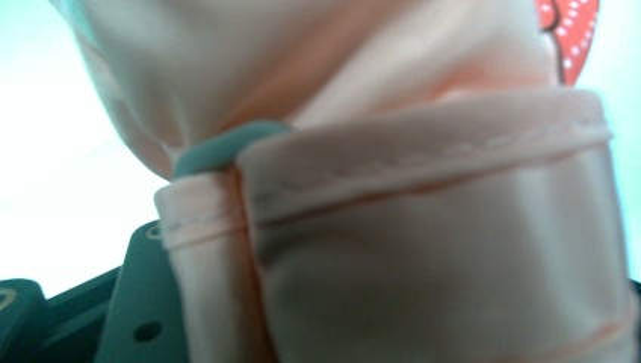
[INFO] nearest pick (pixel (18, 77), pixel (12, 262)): Pixel (12, 262)
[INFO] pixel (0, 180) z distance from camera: 0.287 m
